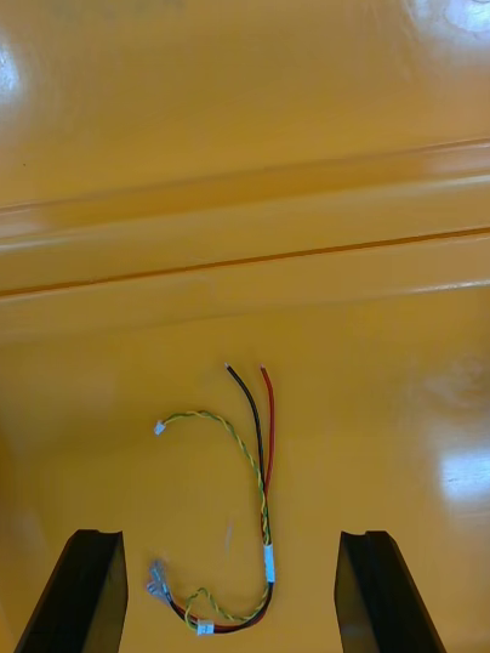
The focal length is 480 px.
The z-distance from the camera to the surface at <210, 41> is 168 millimetres.
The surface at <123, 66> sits 171 millimetres from the camera.
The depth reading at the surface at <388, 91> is 174 millimetres.
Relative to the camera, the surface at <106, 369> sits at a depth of 213 millimetres.
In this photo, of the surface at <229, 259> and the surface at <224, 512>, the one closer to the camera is the surface at <229, 259>.
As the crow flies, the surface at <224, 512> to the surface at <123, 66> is 204 millimetres.
